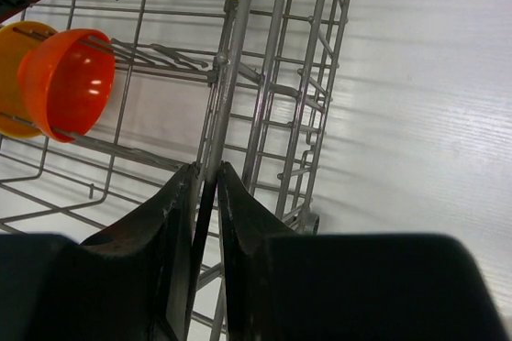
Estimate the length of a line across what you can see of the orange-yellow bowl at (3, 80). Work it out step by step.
Real size ≈ 11.6 cm
Opposite edges: (3, 135), (20, 21)
Apparent size = sqrt((20 - 3)^2 + (135 - 21)^2) = 115 px
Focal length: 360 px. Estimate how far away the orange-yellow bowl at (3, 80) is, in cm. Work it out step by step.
Distance = focal length * real size / apparent size = 360 * 11.6 / 115 = 36.3 cm
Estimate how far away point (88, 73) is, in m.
0.379
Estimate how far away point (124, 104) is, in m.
0.433
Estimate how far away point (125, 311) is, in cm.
5.5
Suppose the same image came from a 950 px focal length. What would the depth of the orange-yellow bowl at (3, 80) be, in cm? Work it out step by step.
Distance = focal length * real size / apparent size = 950 * 11.6 / 115 = 95.8 cm
